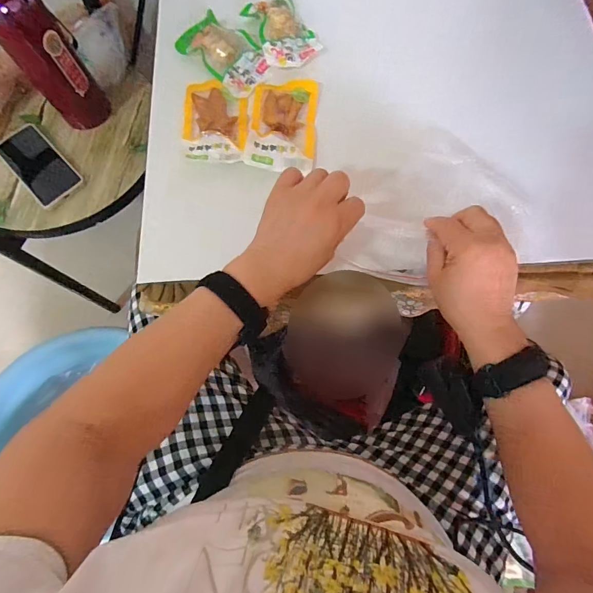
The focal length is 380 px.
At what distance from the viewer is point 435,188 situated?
43.7cm

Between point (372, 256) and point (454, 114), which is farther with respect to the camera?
point (454, 114)

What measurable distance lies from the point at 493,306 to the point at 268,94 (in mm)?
374

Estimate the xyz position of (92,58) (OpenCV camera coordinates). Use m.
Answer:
(-0.341, -0.398, 0.628)

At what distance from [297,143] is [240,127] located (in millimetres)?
74

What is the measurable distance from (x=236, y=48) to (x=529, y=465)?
56.6cm

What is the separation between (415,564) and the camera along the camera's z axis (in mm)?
230

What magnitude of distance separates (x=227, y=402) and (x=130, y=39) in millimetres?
671

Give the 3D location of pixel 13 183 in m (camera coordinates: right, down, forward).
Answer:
(-0.440, -0.176, 0.586)

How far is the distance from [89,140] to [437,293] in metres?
0.599

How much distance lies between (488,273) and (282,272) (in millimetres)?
179

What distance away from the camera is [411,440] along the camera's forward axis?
485 mm

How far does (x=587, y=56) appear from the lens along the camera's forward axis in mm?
496

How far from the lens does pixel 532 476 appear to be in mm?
291

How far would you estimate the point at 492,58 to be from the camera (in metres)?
0.569

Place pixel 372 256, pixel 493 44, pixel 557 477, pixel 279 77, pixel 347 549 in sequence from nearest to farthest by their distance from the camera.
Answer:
1. pixel 347 549
2. pixel 557 477
3. pixel 372 256
4. pixel 279 77
5. pixel 493 44

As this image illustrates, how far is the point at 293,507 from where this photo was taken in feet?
0.826

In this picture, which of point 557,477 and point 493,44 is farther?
point 493,44

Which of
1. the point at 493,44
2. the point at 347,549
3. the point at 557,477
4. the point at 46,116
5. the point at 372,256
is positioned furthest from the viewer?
the point at 46,116

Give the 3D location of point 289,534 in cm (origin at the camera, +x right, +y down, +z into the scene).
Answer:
(-0.4, 14.6, 23.1)

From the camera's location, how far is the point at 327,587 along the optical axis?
0.209 m

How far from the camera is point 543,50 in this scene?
529 millimetres

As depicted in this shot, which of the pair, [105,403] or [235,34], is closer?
[105,403]
